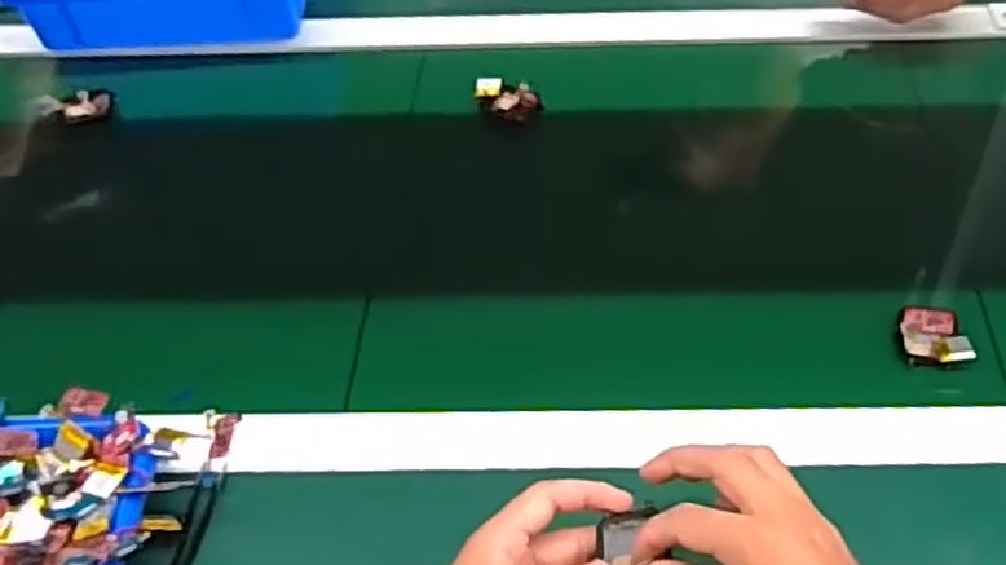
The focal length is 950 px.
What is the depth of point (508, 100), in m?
0.756
